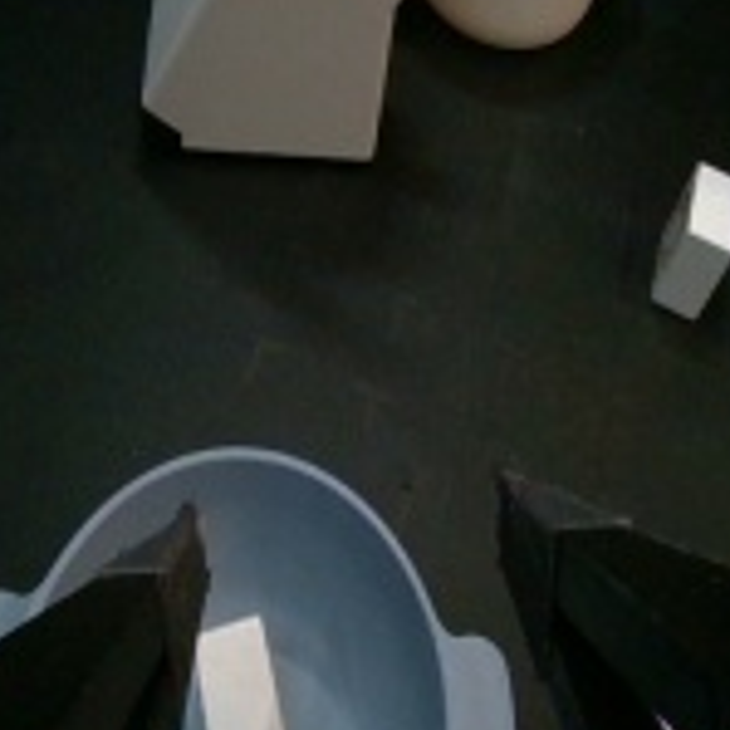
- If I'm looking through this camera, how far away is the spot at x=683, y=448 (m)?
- Close to 0.349 m.
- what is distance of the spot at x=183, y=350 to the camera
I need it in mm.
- Approximately 341 mm.
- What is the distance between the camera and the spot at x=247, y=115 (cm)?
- It's about 38.3 cm away.
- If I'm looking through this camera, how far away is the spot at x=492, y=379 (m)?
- 0.354 m or so.
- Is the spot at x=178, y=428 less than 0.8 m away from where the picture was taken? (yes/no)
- Yes.
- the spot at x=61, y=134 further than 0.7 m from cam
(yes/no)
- No.
